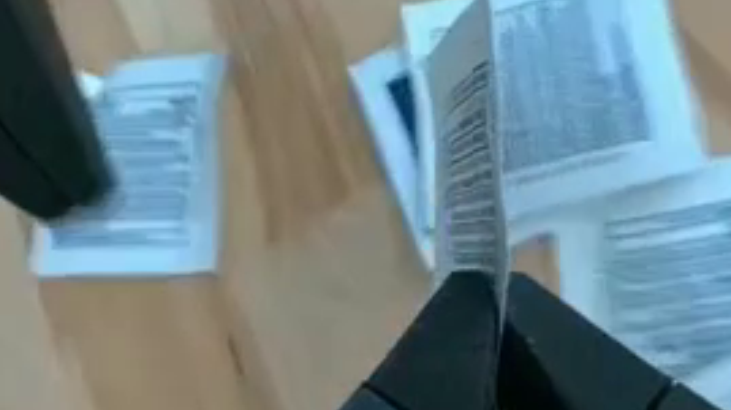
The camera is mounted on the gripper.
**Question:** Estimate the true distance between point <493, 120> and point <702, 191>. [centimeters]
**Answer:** around 5.5 cm

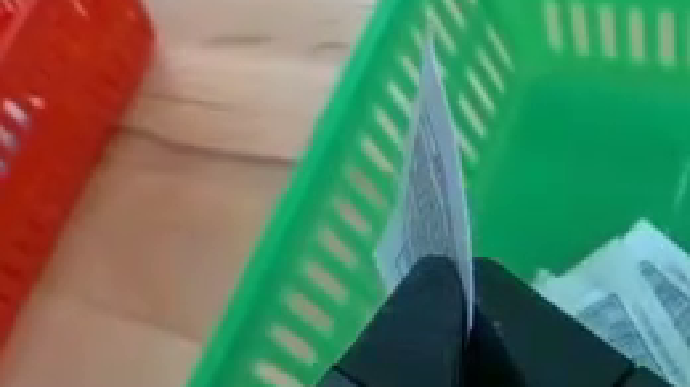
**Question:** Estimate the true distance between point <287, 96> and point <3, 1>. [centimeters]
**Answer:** around 12.3 cm

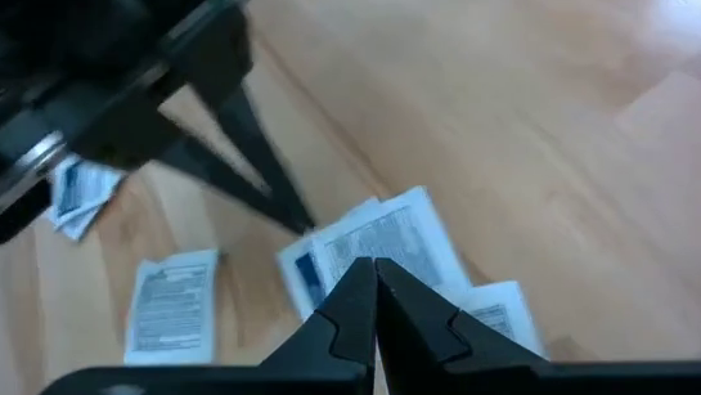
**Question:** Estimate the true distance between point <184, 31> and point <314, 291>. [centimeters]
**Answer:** around 10.3 cm

